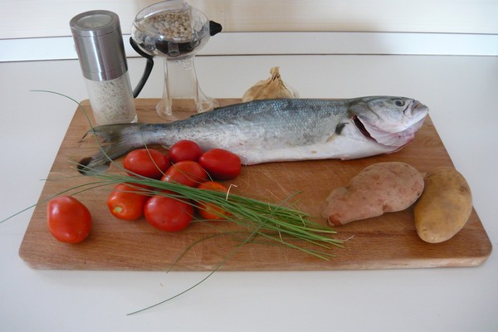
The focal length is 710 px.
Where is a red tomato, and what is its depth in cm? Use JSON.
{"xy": [168, 213], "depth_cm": 77.5}
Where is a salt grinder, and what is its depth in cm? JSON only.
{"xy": [104, 65], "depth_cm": 87.6}
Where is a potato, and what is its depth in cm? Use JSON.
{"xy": [374, 192], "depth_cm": 79.4}
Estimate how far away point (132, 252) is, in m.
0.779
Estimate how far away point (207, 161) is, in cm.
84.2
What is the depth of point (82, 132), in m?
0.941
